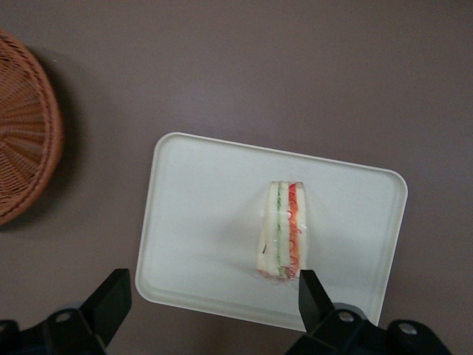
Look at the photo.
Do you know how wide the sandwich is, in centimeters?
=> about 6.2 centimetres
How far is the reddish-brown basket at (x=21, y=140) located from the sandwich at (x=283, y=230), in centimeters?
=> about 40.3 centimetres
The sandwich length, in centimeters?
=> about 13.1 centimetres
